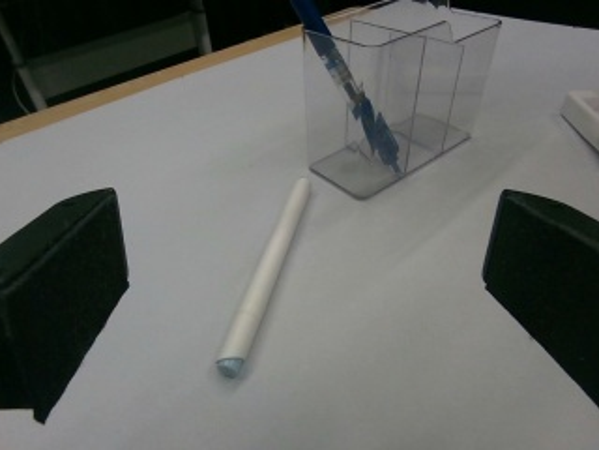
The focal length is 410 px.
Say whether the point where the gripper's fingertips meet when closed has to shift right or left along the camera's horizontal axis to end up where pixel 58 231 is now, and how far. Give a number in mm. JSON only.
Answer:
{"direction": "left", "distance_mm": 45}

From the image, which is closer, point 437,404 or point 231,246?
point 437,404

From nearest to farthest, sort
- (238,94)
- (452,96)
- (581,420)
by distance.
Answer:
(581,420) < (452,96) < (238,94)

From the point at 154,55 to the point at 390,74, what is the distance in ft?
6.118

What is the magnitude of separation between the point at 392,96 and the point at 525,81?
24.3cm

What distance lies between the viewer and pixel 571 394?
6.97 inches

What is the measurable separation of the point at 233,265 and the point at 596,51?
461 mm

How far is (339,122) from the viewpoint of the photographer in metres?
0.261

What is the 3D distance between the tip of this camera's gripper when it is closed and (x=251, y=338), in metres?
0.104

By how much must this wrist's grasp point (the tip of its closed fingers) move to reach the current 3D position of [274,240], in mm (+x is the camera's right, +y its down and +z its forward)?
(-19, 7, 129)

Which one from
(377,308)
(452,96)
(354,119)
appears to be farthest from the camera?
(452,96)

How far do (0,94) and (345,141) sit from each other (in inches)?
71.92

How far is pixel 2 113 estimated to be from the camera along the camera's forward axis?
158.7 centimetres

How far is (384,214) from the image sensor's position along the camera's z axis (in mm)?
270

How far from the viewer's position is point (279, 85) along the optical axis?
43.9cm

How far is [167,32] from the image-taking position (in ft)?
5.866

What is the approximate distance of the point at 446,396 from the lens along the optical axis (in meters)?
0.179

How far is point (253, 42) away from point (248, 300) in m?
0.510

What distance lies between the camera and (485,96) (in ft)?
1.269

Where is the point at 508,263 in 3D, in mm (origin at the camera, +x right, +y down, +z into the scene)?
(42, 8, 84)

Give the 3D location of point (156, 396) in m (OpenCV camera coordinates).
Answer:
(-0.066, 0.079, 0.184)

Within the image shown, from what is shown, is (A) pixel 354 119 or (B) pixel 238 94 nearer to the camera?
(A) pixel 354 119

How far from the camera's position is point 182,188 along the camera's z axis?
30.6 centimetres

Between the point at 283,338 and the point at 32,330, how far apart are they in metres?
0.153

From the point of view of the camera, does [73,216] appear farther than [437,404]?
No

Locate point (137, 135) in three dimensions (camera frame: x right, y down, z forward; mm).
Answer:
(-152, -84, 373)

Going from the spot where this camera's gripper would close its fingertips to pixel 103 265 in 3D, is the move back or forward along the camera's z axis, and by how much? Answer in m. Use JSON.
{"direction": "back", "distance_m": 0.035}
